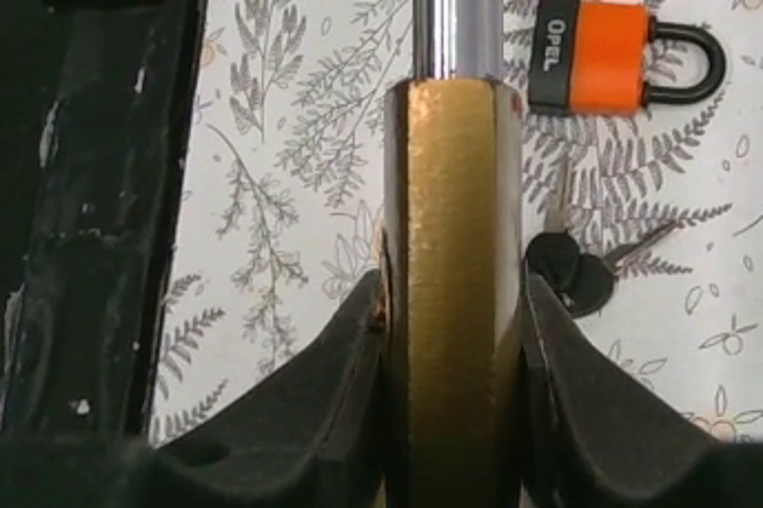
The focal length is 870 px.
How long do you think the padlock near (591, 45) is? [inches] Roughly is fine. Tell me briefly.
The length of the padlock near (591, 45) is about 3 in.
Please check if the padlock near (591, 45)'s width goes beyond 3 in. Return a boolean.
False
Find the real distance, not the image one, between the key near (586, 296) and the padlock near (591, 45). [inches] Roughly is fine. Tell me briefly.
The padlock near (591, 45) lies at a distance from the key near (586, 296) of about 4 in.
